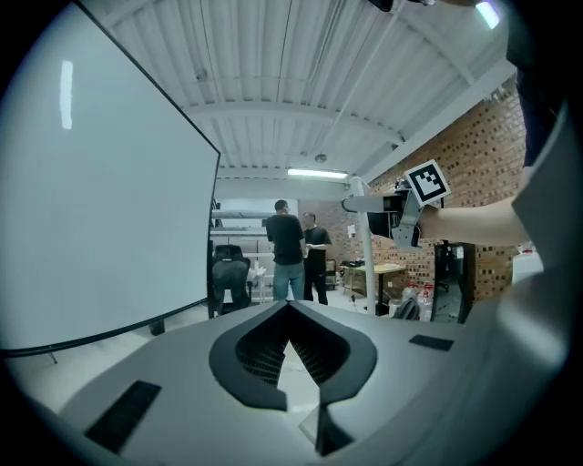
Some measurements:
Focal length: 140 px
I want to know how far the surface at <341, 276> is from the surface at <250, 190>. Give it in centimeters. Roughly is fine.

308 centimeters

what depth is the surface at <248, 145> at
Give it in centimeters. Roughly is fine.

221 centimeters

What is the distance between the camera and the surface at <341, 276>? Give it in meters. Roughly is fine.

3.04 meters

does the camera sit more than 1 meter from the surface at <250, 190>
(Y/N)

Y

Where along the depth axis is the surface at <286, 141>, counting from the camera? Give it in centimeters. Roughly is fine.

217 centimeters

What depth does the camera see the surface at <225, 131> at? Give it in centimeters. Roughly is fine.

182 centimeters

